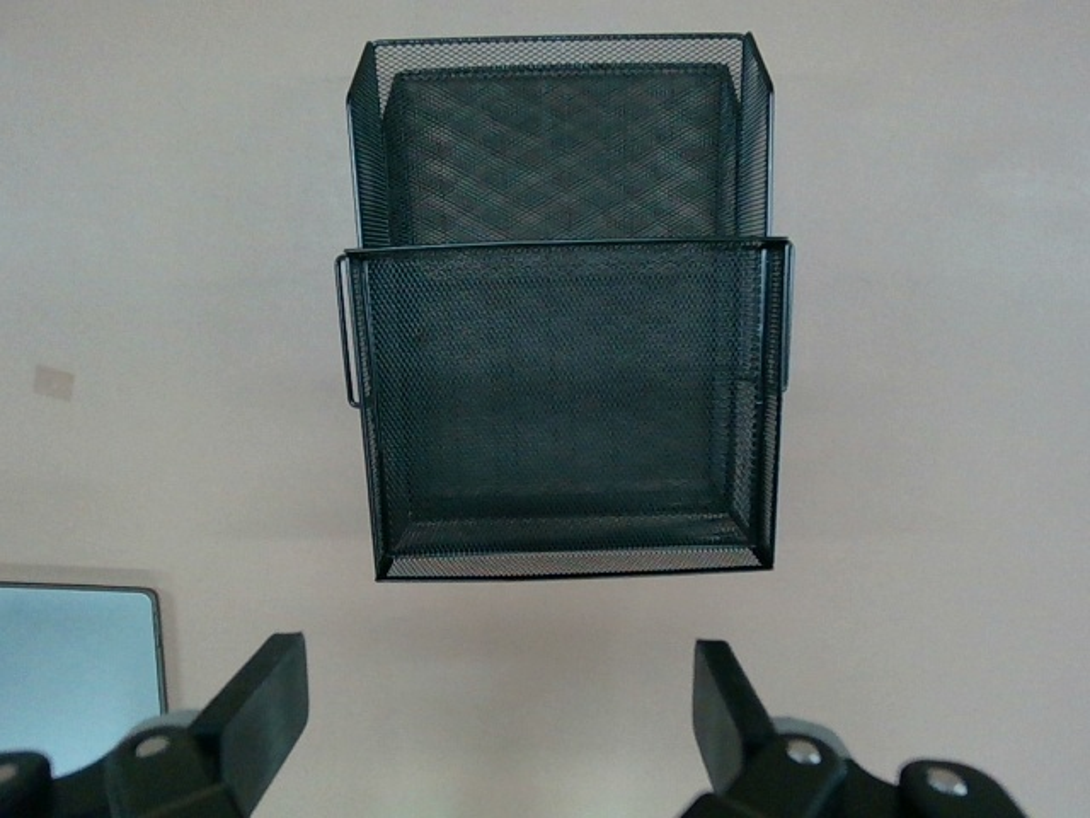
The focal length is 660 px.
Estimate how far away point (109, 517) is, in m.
0.552
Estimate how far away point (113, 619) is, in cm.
56.6
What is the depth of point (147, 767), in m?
0.100
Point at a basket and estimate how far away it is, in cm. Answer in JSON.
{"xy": [566, 282], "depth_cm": 51.4}
